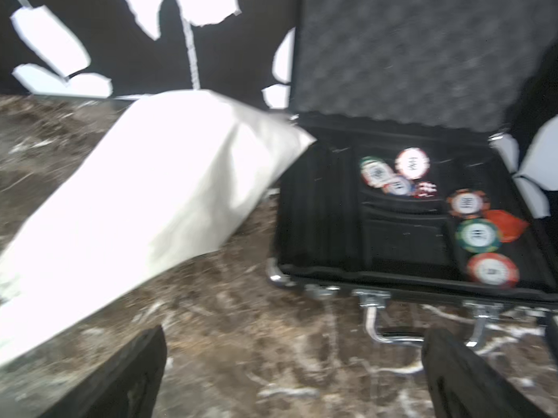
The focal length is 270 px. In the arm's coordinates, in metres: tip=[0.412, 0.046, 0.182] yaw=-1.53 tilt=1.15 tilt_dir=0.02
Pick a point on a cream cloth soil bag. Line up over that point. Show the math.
Cream cloth soil bag: pixel (179, 172)
Going straight down, the gripper lands at: (281, 386)
Gap right in the image ≈ -0.095 m
Gap up in the image ≈ 0.132 m
Image right, in the arm's axes = (cos(yaw), sin(yaw)) = (cos(-1.53), sin(-1.53)) = (0.041, -0.999)
Image up, in the arm's axes = (-sin(yaw), cos(yaw)) = (0.999, 0.041)
Move = gap right * image right + gap up * image up = -0.095 * (0.041, -0.999) + 0.132 * (0.999, 0.041) = (0.128, 0.100) m
New position = tip + move = (0.412, 0.046) + (0.128, 0.100) = (0.540, 0.146) m
Length of the move = sqrt(0.128^2 + 0.100^2) = 0.162 m
Lined up before moving (within 0.02 m)? 0.162 >= 0.02, so no
